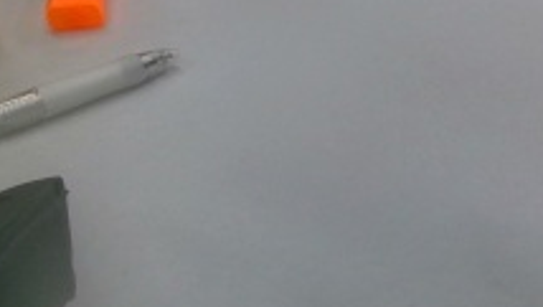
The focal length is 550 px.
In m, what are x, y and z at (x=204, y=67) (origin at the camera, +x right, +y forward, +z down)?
(-0.027, 0.219, -0.034)

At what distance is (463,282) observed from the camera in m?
0.149

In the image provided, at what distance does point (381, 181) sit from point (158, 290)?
0.077 metres

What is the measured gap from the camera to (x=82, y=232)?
161mm

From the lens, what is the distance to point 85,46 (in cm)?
23.0

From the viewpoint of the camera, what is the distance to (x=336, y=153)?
0.185 m

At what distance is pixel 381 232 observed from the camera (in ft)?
0.530

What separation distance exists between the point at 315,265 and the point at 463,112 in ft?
0.287

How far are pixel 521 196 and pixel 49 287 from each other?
0.472 ft

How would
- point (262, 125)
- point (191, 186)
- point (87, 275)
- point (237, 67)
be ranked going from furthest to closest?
point (237, 67) → point (262, 125) → point (191, 186) → point (87, 275)

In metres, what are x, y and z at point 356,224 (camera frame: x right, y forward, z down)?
(0.025, 0.163, 0.021)

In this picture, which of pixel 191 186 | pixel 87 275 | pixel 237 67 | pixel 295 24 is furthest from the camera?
pixel 295 24

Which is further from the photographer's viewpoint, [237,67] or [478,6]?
[478,6]

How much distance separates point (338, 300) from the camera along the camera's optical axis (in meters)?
0.145

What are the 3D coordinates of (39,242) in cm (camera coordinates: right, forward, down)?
(-3.2, 7.6, 1.2)

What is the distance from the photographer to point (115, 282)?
0.487ft

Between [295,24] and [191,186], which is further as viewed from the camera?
[295,24]

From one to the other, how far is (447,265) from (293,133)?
0.068 metres

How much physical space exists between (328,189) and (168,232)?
51mm

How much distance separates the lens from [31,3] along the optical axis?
0.255 meters

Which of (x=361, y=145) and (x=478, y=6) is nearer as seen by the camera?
(x=361, y=145)

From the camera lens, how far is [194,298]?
0.477 feet
